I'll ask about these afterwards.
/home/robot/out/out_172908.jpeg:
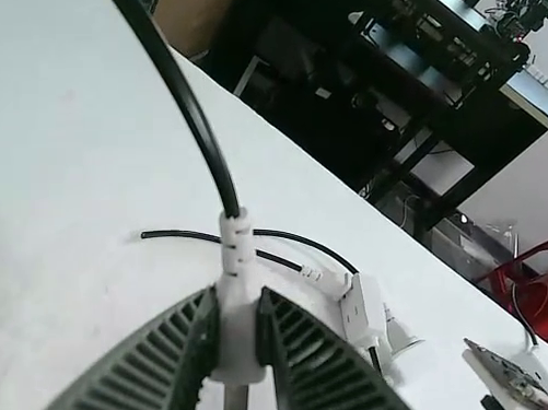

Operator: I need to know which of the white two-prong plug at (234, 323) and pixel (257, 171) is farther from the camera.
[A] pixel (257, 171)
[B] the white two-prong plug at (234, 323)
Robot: [A]
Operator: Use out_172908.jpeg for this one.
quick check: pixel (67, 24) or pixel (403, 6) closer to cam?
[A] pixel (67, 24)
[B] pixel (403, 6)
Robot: [A]
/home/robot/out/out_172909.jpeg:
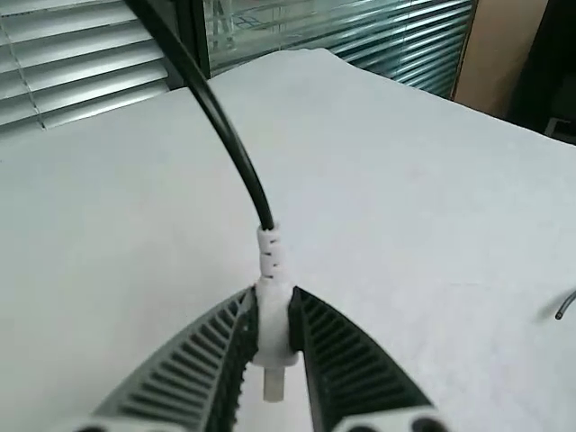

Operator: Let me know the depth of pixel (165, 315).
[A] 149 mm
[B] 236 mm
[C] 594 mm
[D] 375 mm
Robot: [B]
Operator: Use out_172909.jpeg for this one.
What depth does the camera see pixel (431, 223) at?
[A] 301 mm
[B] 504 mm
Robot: [A]
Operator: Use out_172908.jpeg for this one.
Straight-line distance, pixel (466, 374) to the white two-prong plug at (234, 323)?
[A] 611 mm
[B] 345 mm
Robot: [B]
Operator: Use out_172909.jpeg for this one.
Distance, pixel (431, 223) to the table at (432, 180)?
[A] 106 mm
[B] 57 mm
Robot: [B]
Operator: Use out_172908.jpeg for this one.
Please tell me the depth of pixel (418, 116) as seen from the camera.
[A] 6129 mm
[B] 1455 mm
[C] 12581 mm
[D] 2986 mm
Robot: [B]
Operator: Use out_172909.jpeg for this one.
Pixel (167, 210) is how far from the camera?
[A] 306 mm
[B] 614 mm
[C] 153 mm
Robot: [A]
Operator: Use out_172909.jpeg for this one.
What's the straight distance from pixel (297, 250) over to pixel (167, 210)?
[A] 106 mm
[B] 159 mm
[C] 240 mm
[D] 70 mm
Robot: [A]
